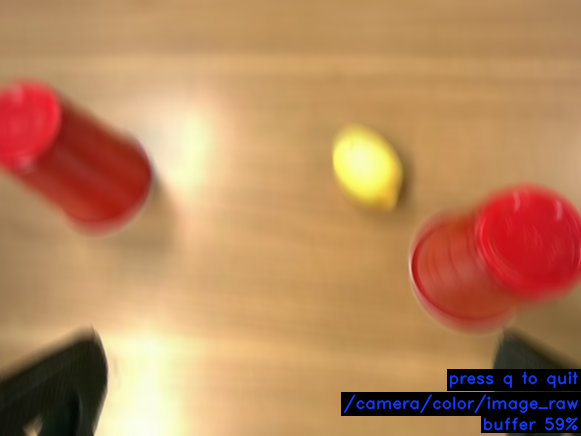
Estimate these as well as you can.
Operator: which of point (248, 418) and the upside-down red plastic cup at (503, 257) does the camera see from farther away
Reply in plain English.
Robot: It's point (248, 418).
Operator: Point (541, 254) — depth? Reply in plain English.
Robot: Roughly 8.7 in from the viewpoint.
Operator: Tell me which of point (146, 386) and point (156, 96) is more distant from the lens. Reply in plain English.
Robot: The more distant is point (156, 96).
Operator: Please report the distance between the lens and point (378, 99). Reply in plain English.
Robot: It's 15.0 in away.
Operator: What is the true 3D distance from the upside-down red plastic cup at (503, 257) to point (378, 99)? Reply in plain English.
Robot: The distance is about 8.3 in.
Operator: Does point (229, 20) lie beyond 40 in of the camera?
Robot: nope
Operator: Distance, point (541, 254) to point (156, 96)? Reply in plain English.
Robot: 14.2 in or so.
